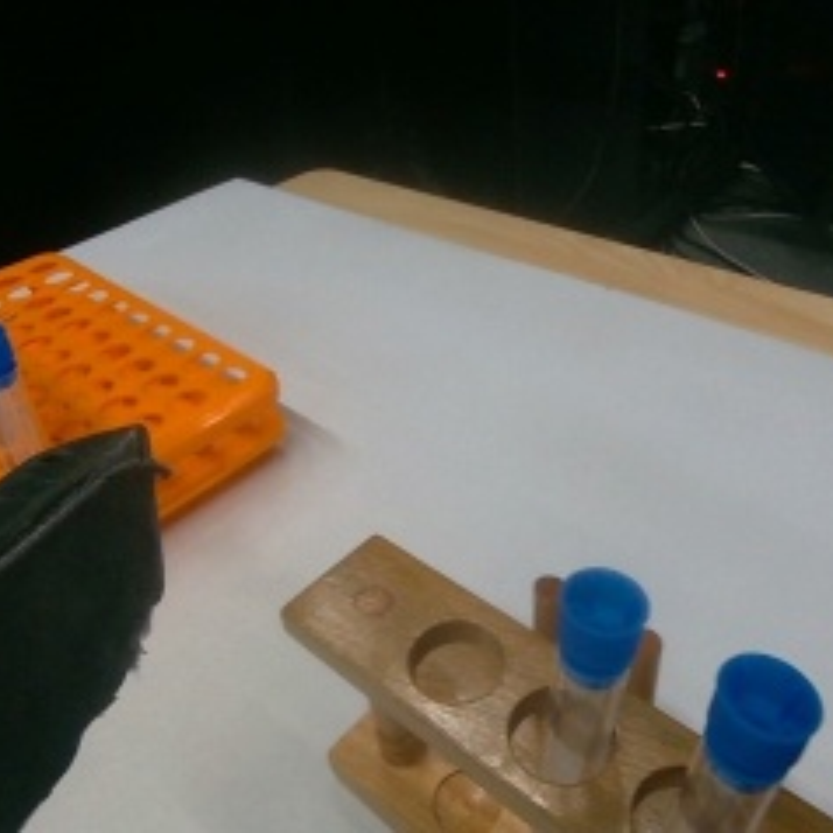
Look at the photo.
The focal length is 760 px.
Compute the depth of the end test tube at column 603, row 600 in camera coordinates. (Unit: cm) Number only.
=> 14.2
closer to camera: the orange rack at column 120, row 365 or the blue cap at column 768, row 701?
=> blue cap
